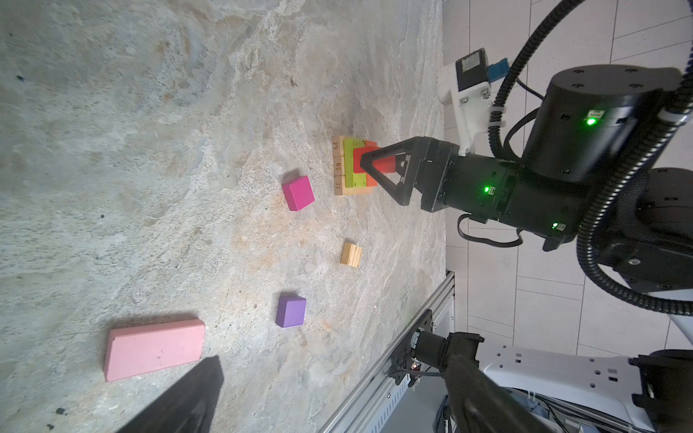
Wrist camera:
- If a cloth were dragged sideways across the view toward the right, which would be the final one it met, the lime green block at pixel (354, 179) or the pink block at pixel (150, 348)?
- the lime green block
- Moving straight from the camera at a steady speed, which of the small tan cube at pixel (352, 251) or the pink block at pixel (150, 348) would be reached sooner?
- the pink block
- If horizontal pixel positions are counted from the image's left edge, is the pink block at pixel (150, 348)'s value smaller or larger than the gripper's?
- smaller
- If depth keying removed only the more distant of the lime green block at pixel (354, 179) and the pink block at pixel (150, 348), would the pink block at pixel (150, 348) stay in the picture?
- yes
